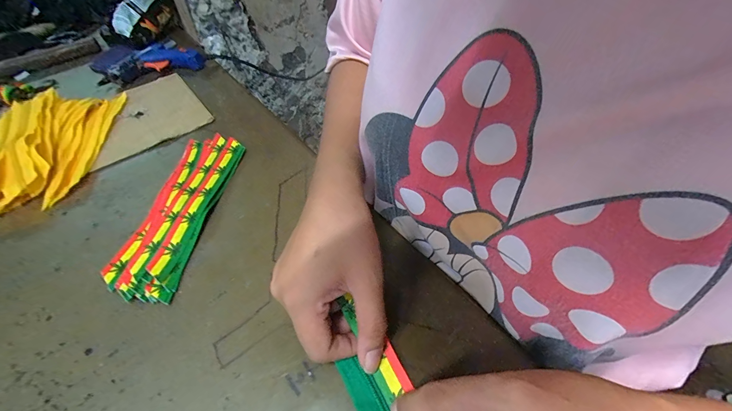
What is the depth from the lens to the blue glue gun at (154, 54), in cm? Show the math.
Edges: (89, 65), (205, 58)
Actual size across the view ≈ 18.5 cm
Apparent size = sqrt((205 - 89)^2 + (65 - 58)^2) = 116 px
Focal length ≈ 310 px
Distance from the camera = focal length * actual size / apparent size = 310 * 18.5 / 116 = 49.4 cm
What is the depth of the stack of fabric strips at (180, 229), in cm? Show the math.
Edges: (216, 133), (131, 300)
Actual size across the view ≈ 18.5 cm
Apparent size = sqrt((216 - 131)^2 + (300 - 133)^2) = 187 px
Distance from the camera = focal length * actual size / apparent size = 310 * 18.5 / 187 = 30.7 cm
